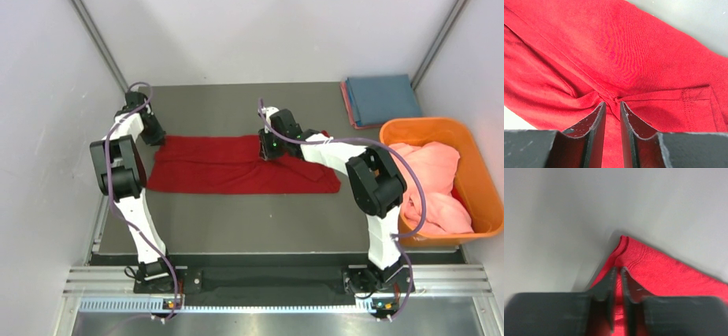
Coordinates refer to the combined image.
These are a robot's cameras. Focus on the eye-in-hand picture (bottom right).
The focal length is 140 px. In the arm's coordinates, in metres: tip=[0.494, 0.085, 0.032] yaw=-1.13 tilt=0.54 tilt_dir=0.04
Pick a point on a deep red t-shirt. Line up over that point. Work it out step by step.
Deep red t-shirt: pixel (661, 272)
Spot straight below the gripper: (616, 265)
Error right in the picture ≈ 0.053 m
Error up in the picture ≈ -0.012 m
Picture right, in the arm's axes = (cos(yaw), sin(yaw)) = (cos(-1.13), sin(-1.13)) = (0.427, -0.904)
Picture up, in the arm's axes = (-sin(yaw), cos(yaw)) = (0.904, 0.427)
Move = error right × picture right + error up × picture up = 0.053 × (0.427, -0.904) + (-0.012) × (0.904, 0.427) = (0.012, -0.053) m
New position = tip + move = (0.494, 0.085) + (0.012, -0.053) = (0.506, 0.032) m
Length of the move = √(0.012² + (-0.053)²) = 0.054 m
Lined up to begin with (within 0.02 m)? 0.054 ≥ 0.02, so no
